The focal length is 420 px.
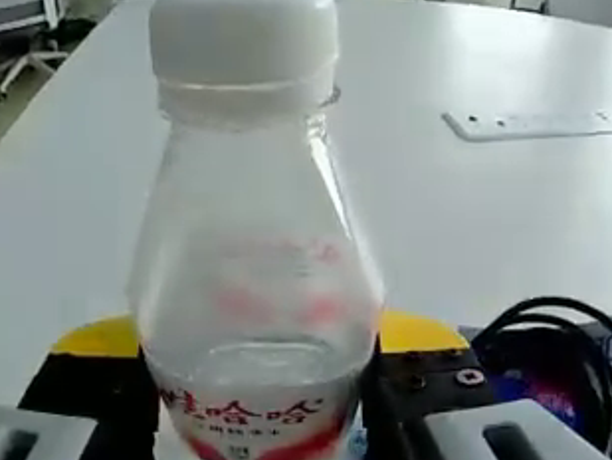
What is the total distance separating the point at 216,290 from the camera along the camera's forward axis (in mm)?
66

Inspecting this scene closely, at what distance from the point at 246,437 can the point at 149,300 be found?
40 millimetres

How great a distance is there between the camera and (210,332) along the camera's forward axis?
0.070 meters

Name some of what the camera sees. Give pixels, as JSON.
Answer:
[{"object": "clear bottle", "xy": [254, 256]}]

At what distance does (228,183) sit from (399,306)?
0.193 meters

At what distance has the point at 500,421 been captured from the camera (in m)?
0.062

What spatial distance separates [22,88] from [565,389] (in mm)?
2666

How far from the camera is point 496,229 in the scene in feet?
0.934

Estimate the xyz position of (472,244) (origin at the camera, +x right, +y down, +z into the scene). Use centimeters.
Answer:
(11.3, 1.4, 27.2)

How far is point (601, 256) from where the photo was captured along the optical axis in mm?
263

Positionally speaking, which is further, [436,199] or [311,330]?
[436,199]

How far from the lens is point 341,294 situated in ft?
0.242

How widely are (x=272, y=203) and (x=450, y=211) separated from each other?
0.261m

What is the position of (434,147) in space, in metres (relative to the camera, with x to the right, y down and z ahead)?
(0.117, -0.070, 0.360)

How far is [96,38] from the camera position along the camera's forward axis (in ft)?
1.754

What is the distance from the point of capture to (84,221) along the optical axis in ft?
0.851

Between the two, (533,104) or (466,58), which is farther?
(466,58)

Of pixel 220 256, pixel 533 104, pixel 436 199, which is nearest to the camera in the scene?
pixel 220 256
